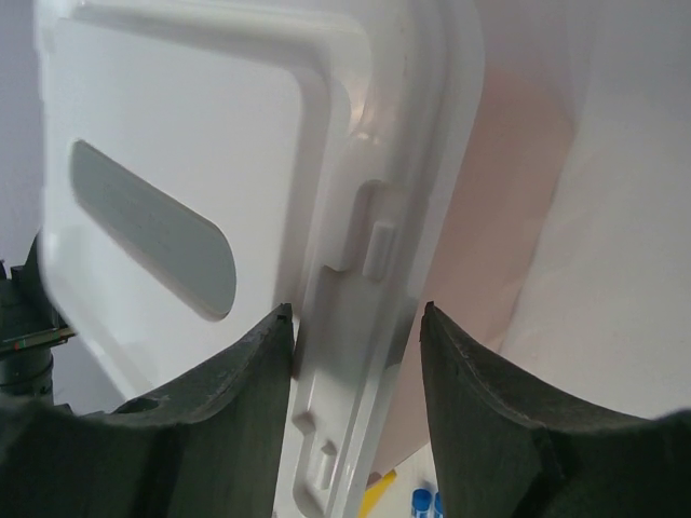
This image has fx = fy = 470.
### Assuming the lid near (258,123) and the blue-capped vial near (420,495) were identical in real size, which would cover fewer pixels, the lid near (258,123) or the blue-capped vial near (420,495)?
the blue-capped vial

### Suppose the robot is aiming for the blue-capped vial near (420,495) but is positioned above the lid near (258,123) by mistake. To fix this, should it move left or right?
right

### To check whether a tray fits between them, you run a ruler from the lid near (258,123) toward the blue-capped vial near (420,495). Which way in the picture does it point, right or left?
right

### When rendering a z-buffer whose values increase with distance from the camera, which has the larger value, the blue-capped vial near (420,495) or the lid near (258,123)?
the blue-capped vial

